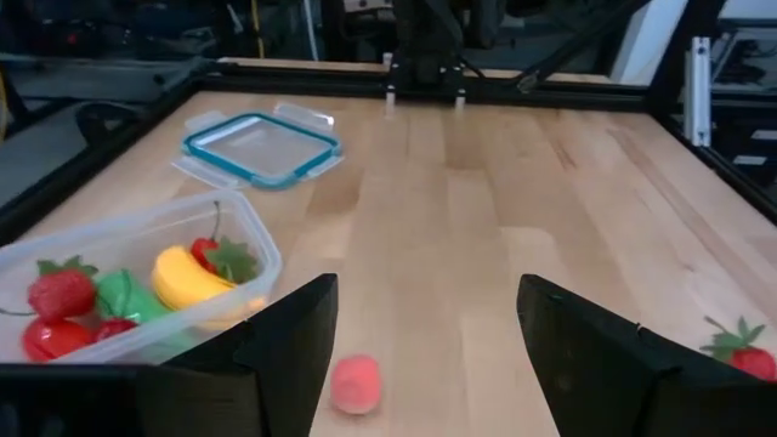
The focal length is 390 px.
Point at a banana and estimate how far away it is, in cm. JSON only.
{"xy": [187, 284], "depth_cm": 26.2}
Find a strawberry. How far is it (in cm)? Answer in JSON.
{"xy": [63, 291], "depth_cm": 24.4}
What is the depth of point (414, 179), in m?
0.44
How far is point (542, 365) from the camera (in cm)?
9.0
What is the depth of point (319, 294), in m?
0.09
